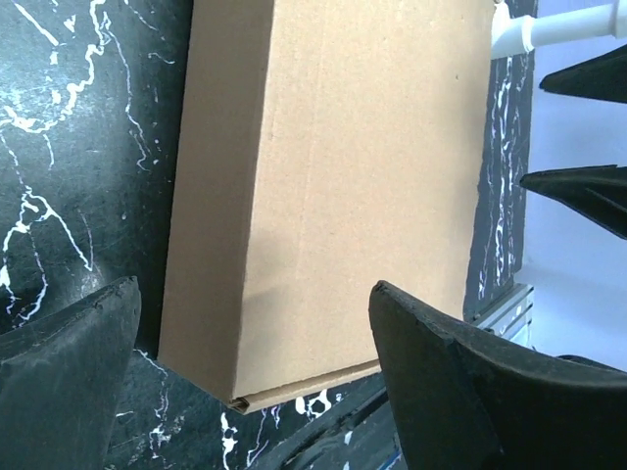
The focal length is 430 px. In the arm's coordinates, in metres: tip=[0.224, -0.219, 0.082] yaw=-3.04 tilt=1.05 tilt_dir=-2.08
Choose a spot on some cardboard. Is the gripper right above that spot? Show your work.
Cardboard: pixel (335, 97)
Going straight down, the gripper lands at: (223, 282)
Gap right in the image: about 0.054 m
Gap up in the image: about 0.076 m
Image right, in the arm's axes = (cos(yaw), sin(yaw)) = (cos(-3.04), sin(-3.04)) = (-0.995, -0.101)
Image up, in the arm's axes = (-sin(yaw), cos(yaw)) = (0.101, -0.995)
Move = gap right * image right + gap up * image up = 0.054 * (-0.995, -0.101) + 0.076 * (0.101, -0.995) = (-0.046, -0.081) m
Goal = tip + move = (0.224, -0.219) + (-0.046, -0.081) = (0.178, -0.300) m
Distance to move = sqrt((-0.046)^2 + (-0.081)^2) = 0.093 m
Lined up (within 0.02 m)? 0.093 >= 0.02, so no
